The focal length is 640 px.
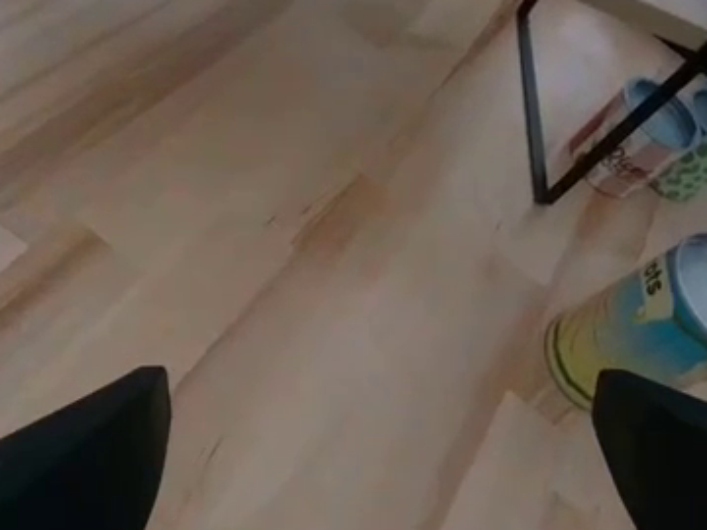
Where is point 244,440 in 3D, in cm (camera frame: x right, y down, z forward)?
(-4.9, 7.9, 28.2)

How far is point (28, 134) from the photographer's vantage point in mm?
315

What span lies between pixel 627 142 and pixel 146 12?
0.321 m

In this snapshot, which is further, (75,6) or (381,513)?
(75,6)

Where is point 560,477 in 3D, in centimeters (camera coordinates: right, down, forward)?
(11.0, 11.4, 33.6)

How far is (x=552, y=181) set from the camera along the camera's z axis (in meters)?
0.453

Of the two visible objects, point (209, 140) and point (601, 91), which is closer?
point (209, 140)

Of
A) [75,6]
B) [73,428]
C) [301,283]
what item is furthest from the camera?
[75,6]

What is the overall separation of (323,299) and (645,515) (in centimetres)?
24.9

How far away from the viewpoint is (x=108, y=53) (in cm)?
35.9

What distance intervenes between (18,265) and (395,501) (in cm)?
20.4

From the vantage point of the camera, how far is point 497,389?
0.348m

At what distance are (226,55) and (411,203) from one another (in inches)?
5.71

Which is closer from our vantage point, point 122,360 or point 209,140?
point 122,360

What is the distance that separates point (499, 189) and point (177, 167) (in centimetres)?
21.1

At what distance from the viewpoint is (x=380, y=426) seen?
0.311 metres

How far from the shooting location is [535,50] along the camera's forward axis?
528 mm

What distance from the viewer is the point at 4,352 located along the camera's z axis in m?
0.261

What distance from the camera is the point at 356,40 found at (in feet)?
1.469

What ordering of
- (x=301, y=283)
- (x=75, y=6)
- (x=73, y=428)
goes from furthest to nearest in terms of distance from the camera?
1. (x=75, y=6)
2. (x=301, y=283)
3. (x=73, y=428)

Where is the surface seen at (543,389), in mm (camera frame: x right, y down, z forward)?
(107, 71, 360)

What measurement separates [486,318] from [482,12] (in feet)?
0.930

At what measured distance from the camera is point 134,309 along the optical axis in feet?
0.959
